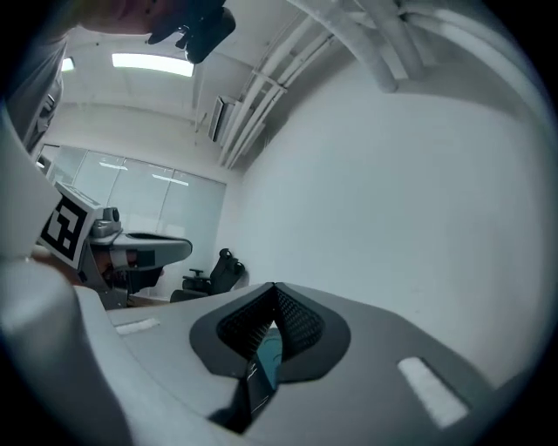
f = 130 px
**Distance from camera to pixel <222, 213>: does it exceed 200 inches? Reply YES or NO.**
NO

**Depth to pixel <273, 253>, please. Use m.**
1.092

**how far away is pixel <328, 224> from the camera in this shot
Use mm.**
701

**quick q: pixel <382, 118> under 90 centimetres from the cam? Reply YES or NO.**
YES

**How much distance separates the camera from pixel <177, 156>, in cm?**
194.8

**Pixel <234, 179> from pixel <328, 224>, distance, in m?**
2.358

